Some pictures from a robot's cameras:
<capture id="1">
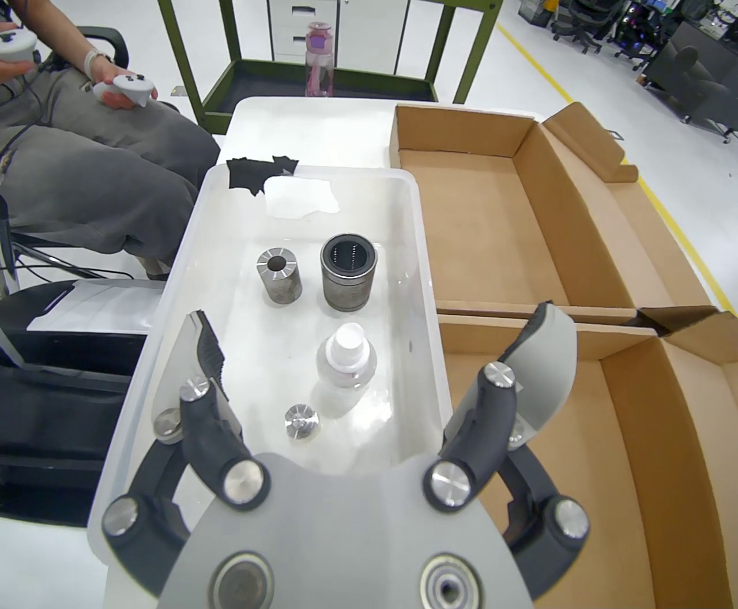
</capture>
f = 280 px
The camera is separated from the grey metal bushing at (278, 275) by 26 centimetres.
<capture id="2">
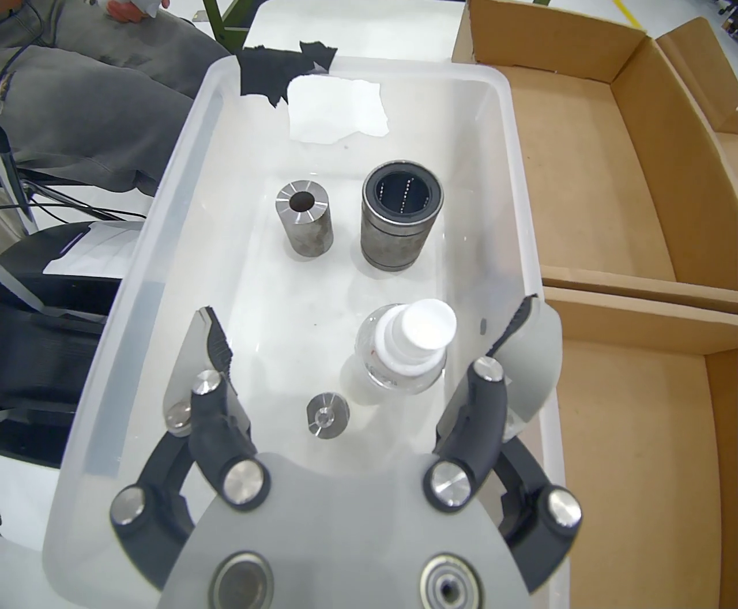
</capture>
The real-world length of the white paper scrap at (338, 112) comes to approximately 7 centimetres.
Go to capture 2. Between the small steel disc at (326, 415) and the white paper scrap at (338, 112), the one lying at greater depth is the white paper scrap.
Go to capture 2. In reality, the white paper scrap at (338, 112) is 5 centimetres wide.
